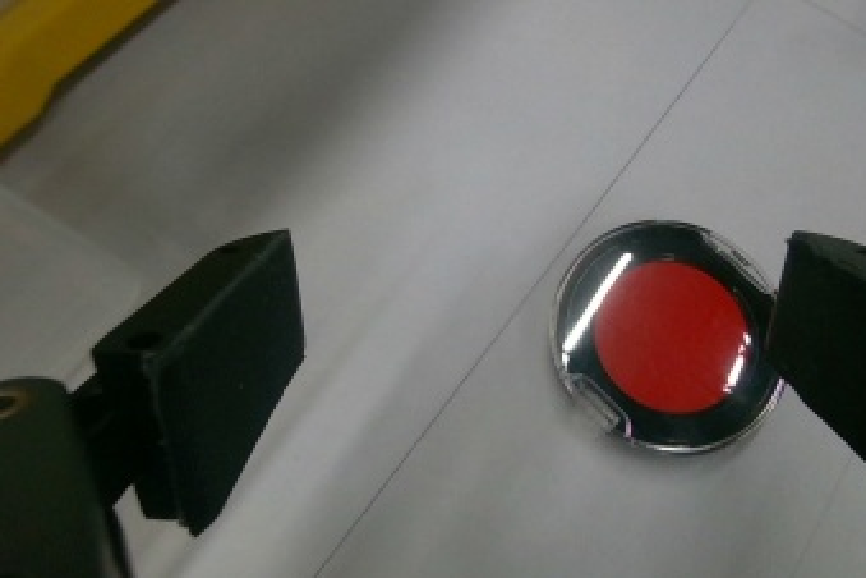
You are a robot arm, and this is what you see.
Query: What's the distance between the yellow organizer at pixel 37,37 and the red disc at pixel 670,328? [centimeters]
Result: I get 18.5 cm.
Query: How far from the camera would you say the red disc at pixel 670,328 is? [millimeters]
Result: 144 mm from the camera.
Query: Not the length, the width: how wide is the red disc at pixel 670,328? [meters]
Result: Close to 0.039 m.
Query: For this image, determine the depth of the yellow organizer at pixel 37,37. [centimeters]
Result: It's about 14.7 cm away.
